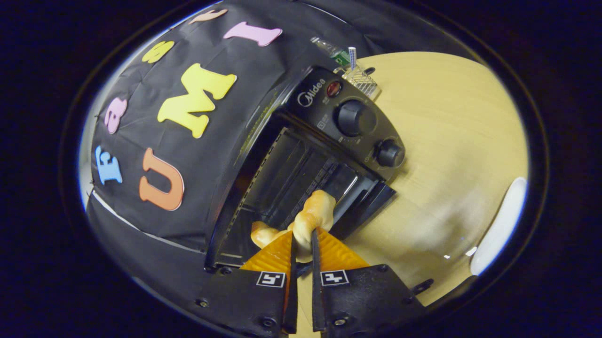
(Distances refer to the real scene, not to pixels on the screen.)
Q1. Let me check the distance from pixel (407, 224) to pixel (176, 186). A rough figure will do.
A1. 819 millimetres

Q2. So is pixel (176, 186) further from the camera than 350 millimetres, would you say? Answer yes or no.
A2. yes

Q3. Work out how much farther pixel (248, 93) lies from the camera than pixel (407, 224) does. A rough figure will do.
A3. 382 millimetres

Q4. Is pixel (397, 163) nearer than 90 millimetres to the camera or not? Answer yes or no.
A4. no

Q5. camera to pixel (397, 233) distance pls
A rough figure will do.
A5. 168 millimetres

Q6. Which sits in front relative to the camera, pixel (360, 220) or pixel (405, 81)?
A6. pixel (360, 220)

Q7. How far is pixel (397, 163) located from pixel (397, 233)? A rough figure will do.
A7. 116 millimetres

Q8. Kindly provide the distance between pixel (248, 93) and pixel (405, 81). A rough figure will do.
A8. 595 millimetres

